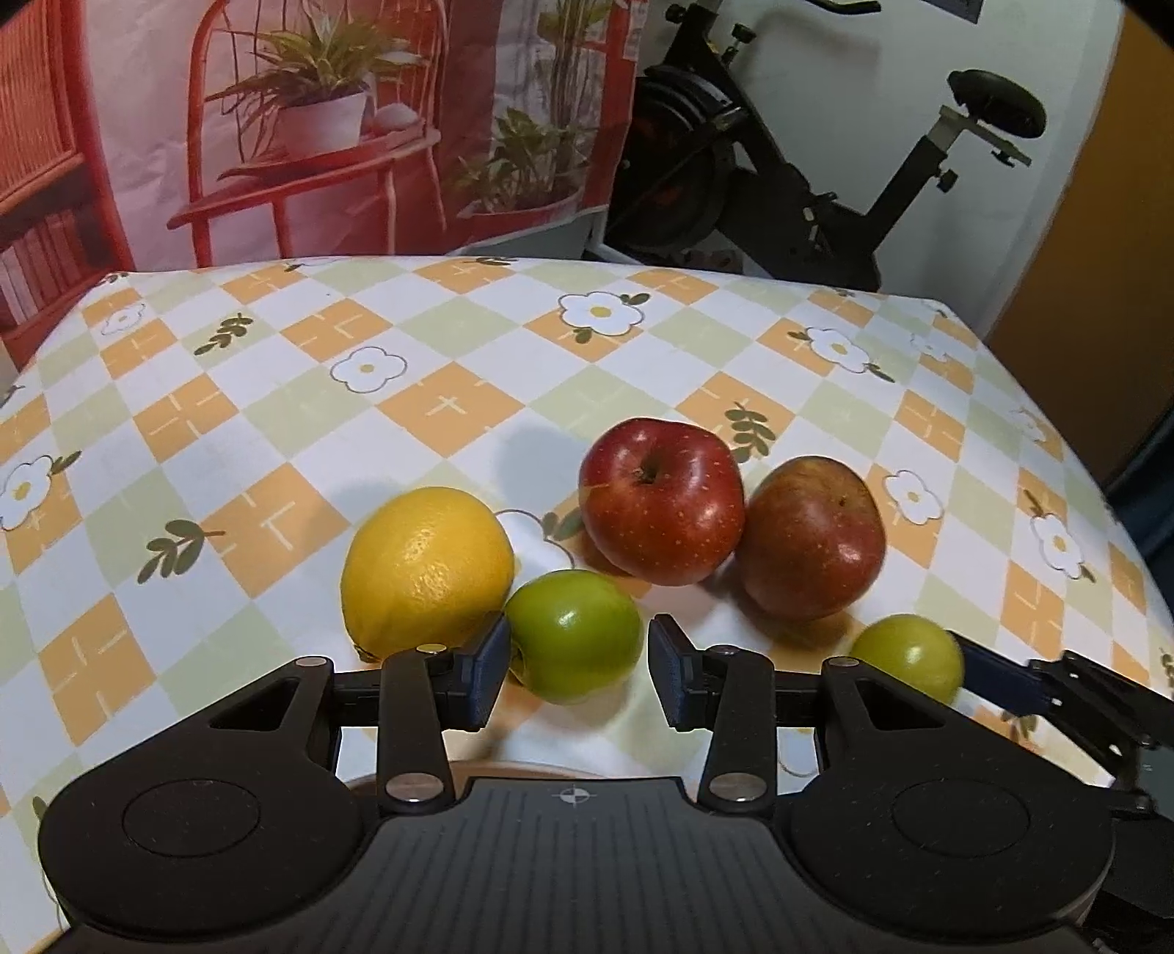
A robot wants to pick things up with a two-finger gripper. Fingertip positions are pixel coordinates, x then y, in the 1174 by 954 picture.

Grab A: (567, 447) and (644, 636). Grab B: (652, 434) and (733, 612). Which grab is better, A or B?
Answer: B

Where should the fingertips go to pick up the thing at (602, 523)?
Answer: [[553, 472], [724, 602]]

